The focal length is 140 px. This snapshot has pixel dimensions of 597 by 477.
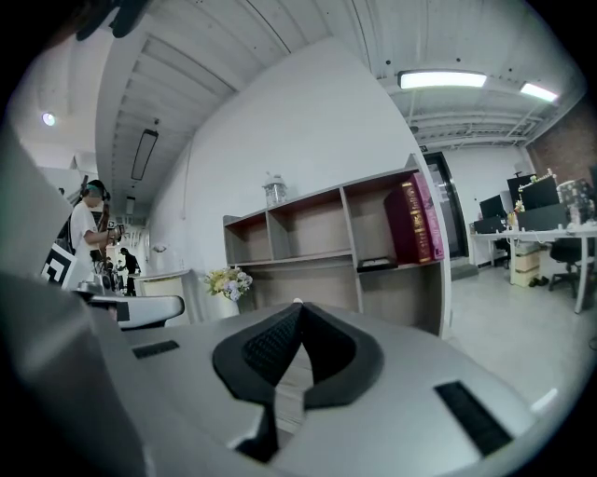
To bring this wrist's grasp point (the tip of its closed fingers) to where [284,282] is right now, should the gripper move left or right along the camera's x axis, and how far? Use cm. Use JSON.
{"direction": "left", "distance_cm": 7.7}

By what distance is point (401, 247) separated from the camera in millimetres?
403

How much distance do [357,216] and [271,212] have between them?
13.92 inches

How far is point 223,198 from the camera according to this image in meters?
0.929

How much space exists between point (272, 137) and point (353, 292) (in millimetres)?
932

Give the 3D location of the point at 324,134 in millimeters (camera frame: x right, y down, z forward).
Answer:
(113, -498, 597)

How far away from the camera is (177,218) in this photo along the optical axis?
1403 millimetres

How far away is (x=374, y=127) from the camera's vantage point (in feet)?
1.609

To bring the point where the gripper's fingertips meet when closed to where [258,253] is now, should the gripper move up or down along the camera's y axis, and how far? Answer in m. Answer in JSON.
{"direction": "down", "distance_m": 0.044}

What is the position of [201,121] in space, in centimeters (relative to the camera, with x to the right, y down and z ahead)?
(-135.8, -156.4, 135.3)

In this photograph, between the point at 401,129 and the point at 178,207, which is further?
the point at 178,207

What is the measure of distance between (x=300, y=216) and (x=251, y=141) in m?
0.680

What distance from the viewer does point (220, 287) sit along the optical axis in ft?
1.779

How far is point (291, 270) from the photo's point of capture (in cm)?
65.8

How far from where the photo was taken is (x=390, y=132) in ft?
1.515

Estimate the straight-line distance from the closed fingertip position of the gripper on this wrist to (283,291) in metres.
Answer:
0.622

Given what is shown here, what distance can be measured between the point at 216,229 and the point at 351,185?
37.38 inches

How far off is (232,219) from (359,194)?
2.170ft

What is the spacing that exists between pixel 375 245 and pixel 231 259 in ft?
2.255

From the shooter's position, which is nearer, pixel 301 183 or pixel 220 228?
pixel 301 183

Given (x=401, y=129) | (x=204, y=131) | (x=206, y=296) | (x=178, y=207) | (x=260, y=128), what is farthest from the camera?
(x=178, y=207)

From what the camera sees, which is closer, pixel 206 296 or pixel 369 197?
pixel 369 197

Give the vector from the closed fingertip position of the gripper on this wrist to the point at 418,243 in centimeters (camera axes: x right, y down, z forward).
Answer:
(31.5, -3.4, 20.1)

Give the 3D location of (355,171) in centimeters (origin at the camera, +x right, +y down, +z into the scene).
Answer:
(22.8, -26.9, 53.5)

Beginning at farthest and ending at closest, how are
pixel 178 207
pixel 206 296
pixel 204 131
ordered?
1. pixel 178 207
2. pixel 204 131
3. pixel 206 296

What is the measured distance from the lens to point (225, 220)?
2.328ft

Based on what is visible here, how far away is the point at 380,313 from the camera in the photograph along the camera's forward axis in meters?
0.482
